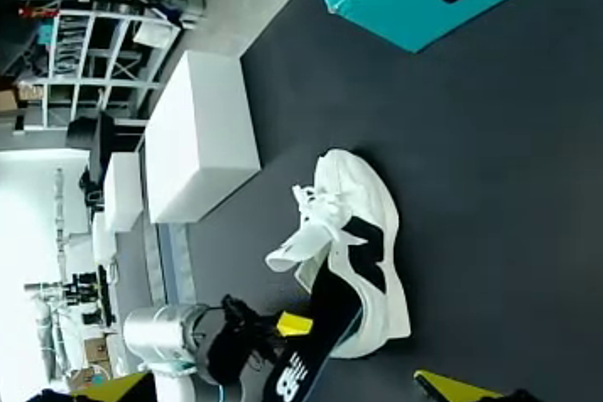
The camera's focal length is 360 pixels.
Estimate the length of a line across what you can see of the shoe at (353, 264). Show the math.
Physical size ≈ 25.5 cm
Endpoints: (299, 186), (405, 337)
Size in the image = √((405 - 299)² + (337 - 186)²) = 184 px
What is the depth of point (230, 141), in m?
0.692
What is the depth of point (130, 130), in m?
3.833
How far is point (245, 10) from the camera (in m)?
2.159
